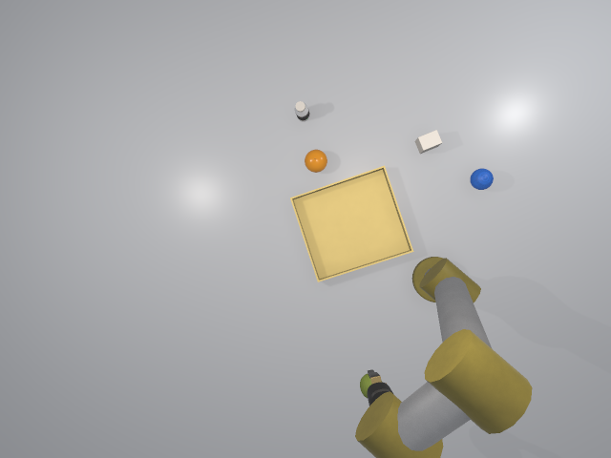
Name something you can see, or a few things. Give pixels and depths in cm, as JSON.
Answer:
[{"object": "box", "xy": [428, 141], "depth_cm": 124.6}, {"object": "tray", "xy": [351, 224], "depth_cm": 132.5}, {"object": "ball", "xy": [481, 178], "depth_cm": 122.5}]

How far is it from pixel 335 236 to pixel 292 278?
20.1cm

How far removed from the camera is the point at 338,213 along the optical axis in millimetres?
1329

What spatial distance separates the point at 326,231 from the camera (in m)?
1.333

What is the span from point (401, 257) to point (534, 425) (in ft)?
2.189

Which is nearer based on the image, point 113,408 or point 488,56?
point 488,56

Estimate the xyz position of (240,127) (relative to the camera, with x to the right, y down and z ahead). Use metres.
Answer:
(-0.222, -0.344, 1.366)

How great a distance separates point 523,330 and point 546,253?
0.254 metres

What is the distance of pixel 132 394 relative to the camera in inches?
55.17

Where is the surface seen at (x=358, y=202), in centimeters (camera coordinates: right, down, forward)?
(17.4, -8.6, 132.3)

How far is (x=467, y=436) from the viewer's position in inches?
50.79

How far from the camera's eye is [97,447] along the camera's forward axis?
1.413 m

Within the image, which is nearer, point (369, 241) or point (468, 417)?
point (468, 417)

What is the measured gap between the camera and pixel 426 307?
130.4 cm

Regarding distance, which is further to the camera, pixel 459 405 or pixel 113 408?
pixel 113 408

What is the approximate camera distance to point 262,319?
1.357 m

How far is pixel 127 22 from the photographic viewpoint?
4.615ft

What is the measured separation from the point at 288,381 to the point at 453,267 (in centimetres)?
66.3
